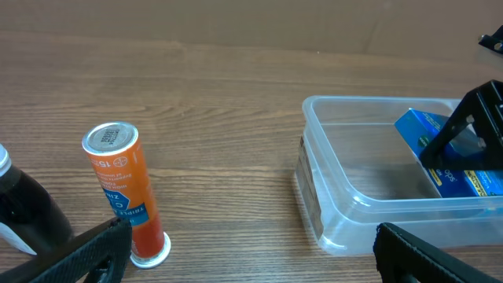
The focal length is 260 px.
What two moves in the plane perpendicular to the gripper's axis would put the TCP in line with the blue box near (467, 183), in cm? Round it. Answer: Go 20 centimeters to the right and 6 centimeters down.
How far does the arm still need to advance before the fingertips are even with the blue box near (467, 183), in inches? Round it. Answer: That'd be 5 inches.
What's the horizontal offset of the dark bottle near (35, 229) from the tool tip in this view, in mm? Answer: It comes to 152 millimeters to the left.
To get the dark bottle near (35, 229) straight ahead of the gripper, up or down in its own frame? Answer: Go down.
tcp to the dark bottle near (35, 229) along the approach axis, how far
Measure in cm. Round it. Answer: About 6 centimeters along the axis.
